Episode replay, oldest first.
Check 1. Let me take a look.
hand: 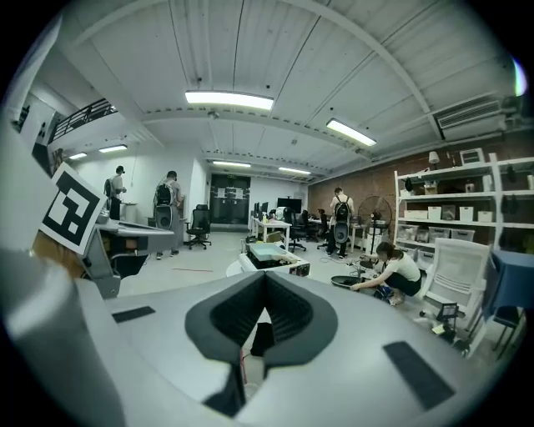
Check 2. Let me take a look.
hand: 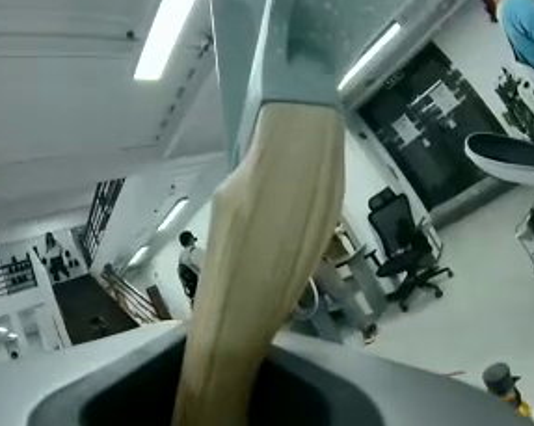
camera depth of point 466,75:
3.74 m
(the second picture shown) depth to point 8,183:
1.81 m
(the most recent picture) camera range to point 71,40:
1.32 m
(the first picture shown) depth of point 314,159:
3.95 m
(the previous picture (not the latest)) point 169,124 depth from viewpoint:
1.98 m
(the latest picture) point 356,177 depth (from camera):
3.57 m
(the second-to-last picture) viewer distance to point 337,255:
2.74 m
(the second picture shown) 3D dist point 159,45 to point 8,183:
1.86 m
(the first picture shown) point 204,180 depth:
4.05 m
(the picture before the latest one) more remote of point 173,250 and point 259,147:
point 259,147
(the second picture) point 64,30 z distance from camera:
1.23 m
